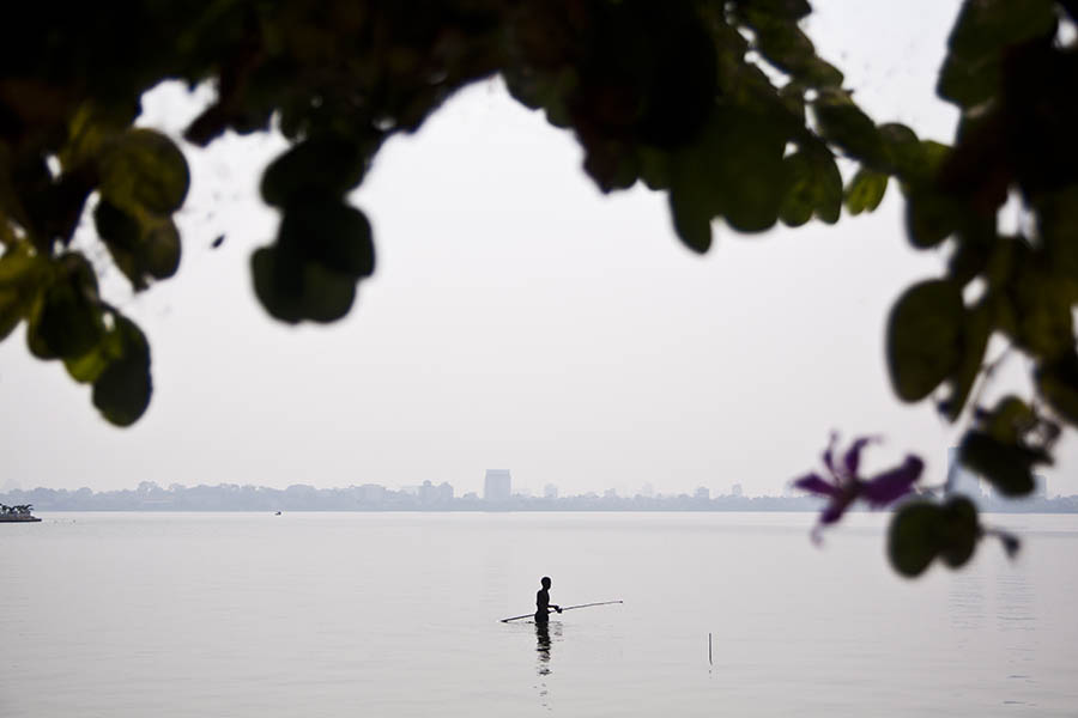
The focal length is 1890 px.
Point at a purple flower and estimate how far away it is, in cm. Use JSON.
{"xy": [854, 484], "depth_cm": 134.8}
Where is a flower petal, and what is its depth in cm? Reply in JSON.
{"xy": [892, 482], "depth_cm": 133.6}
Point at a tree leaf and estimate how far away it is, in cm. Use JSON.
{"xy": [925, 338], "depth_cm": 132.9}
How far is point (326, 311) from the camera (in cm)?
142.1
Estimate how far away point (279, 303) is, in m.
1.41
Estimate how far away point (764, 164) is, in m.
1.47
